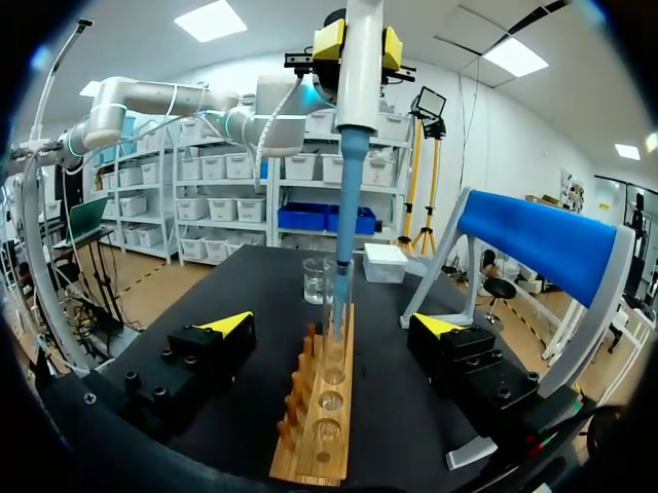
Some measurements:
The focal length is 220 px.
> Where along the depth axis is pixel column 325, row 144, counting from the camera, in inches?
81.2 in from the camera.
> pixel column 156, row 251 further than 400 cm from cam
Nope
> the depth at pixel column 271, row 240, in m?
Close to 1.960 m.
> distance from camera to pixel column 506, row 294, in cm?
The camera is 124.1 cm from pixel column 506, row 294.
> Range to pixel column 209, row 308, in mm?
Close to 376 mm.
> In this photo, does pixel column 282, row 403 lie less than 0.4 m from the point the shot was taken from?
Yep
